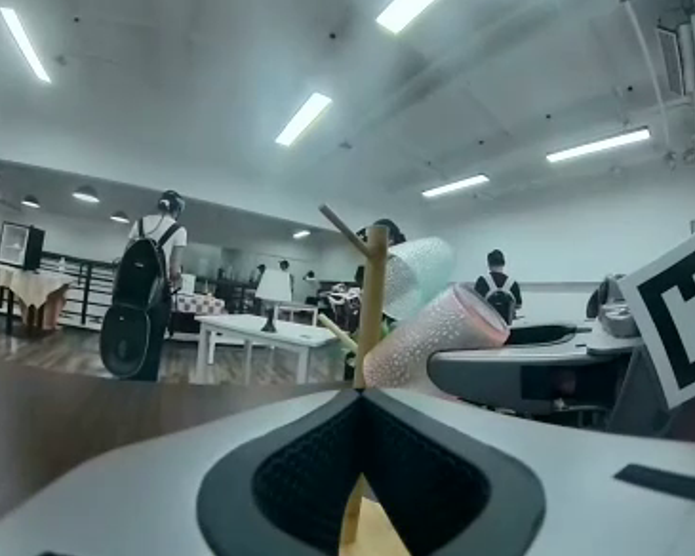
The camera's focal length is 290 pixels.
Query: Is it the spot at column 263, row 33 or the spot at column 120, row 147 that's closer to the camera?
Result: The spot at column 263, row 33
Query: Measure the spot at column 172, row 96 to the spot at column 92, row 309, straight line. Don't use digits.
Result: Eleven feet
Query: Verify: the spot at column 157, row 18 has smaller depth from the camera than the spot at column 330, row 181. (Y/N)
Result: Y
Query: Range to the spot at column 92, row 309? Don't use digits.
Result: Eleven feet
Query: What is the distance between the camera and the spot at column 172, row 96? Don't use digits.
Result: Eleven feet
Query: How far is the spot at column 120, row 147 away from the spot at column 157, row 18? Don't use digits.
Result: Six feet
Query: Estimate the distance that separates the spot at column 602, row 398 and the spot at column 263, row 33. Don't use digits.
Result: Twelve feet
